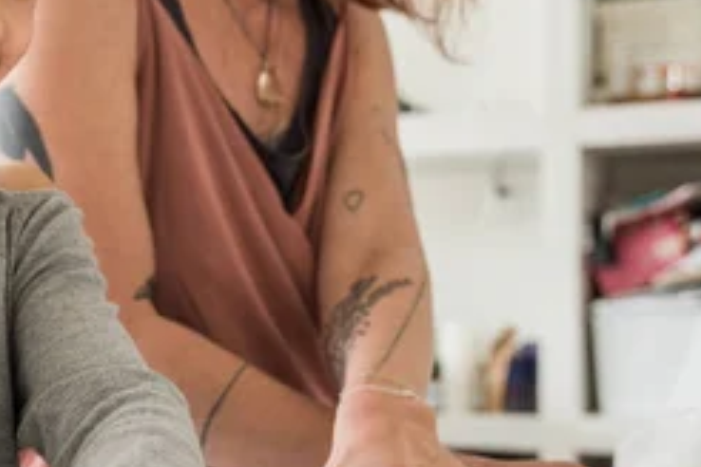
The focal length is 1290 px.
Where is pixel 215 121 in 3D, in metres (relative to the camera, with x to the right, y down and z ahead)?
(-0.12, -0.10, 1.16)

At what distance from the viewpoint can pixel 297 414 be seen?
1.06m

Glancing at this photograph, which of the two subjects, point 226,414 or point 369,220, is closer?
point 226,414

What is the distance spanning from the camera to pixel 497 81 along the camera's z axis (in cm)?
298

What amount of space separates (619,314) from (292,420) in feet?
5.42

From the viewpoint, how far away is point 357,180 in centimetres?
125

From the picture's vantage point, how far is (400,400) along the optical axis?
3.04 feet

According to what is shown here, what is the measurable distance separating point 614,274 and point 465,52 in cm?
61

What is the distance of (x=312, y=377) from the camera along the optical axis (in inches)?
47.8

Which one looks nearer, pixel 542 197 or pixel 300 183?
pixel 300 183

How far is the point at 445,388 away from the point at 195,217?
1810 mm

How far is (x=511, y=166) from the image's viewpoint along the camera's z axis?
10.1 ft

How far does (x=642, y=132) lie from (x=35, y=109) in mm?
1826

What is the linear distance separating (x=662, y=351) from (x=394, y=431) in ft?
5.80

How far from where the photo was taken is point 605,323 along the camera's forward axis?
2644 mm

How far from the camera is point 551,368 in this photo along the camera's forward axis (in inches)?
107

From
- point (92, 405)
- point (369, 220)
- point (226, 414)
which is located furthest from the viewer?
point (369, 220)

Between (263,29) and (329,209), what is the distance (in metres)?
0.19

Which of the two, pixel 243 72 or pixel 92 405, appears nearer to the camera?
pixel 92 405

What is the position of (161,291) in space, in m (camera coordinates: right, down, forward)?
(-0.17, 0.05, 1.16)

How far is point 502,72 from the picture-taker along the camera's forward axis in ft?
9.75

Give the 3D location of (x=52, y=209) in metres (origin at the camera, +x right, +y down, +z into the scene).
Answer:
(-0.20, -0.02, 0.88)

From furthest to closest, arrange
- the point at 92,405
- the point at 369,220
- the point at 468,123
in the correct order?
the point at 468,123 > the point at 369,220 > the point at 92,405
